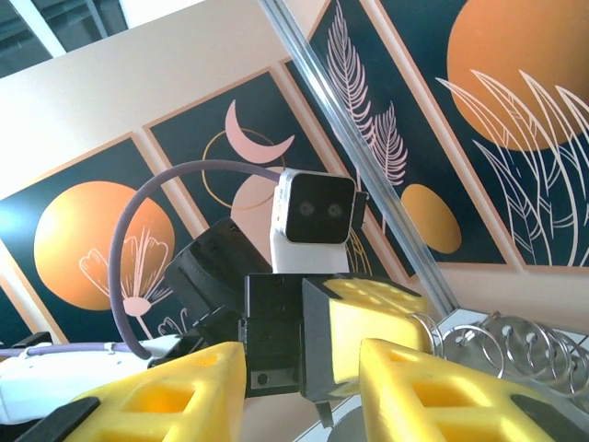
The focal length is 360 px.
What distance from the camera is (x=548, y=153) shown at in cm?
49.8

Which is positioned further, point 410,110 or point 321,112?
point 321,112

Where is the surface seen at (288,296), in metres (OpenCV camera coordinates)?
(-0.003, 0.039, 0.202)

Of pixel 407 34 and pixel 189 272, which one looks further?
pixel 407 34

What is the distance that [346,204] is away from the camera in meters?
0.218

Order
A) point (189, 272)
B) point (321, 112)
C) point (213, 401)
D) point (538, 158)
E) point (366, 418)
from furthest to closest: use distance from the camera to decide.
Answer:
point (321, 112) > point (538, 158) > point (189, 272) > point (366, 418) > point (213, 401)

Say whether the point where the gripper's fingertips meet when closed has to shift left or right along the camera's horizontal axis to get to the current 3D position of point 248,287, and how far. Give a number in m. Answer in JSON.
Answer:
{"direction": "left", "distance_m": 0.027}

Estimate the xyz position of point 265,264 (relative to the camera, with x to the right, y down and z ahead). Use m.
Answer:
(-0.023, 0.032, 0.290)

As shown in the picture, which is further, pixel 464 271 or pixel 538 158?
pixel 464 271

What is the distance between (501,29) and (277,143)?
1.623 feet

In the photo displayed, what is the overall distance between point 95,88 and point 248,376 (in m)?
0.767

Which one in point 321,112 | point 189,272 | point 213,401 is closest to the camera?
point 213,401

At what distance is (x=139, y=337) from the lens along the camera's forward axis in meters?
0.738

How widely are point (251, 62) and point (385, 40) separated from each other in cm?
33.2

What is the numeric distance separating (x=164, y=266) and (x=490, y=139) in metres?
0.652

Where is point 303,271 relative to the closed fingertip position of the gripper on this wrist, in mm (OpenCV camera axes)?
(3, -6, 128)

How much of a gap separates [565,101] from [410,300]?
44.0 centimetres

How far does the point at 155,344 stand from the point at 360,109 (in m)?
0.670

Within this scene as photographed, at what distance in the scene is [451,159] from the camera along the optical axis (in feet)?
2.174

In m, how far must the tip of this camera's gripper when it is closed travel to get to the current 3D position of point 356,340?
0.061

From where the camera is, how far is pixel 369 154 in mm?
873

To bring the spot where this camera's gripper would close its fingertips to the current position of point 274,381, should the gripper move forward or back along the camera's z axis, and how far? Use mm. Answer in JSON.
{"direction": "forward", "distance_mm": 104}

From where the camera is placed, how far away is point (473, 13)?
0.485 metres

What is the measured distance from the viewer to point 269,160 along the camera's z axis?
2.760 ft

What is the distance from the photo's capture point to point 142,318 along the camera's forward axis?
2.437 feet

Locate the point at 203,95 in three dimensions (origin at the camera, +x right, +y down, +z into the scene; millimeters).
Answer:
(-202, -289, 809)

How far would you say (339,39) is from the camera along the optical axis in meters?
0.750
